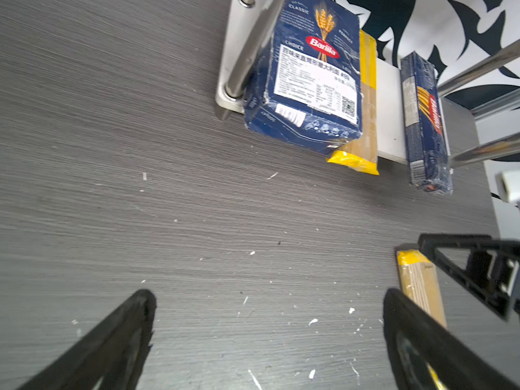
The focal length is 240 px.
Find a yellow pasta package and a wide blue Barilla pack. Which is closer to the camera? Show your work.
Yellow pasta package: pixel (356, 155), depth: about 34.2 cm
Wide blue Barilla pack: pixel (302, 92), depth: about 28.1 cm
Compare the depths: 28.1 < 34.2
Closer: wide blue Barilla pack
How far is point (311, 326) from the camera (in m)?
0.350
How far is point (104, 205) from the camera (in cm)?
28.3
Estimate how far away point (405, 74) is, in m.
0.497
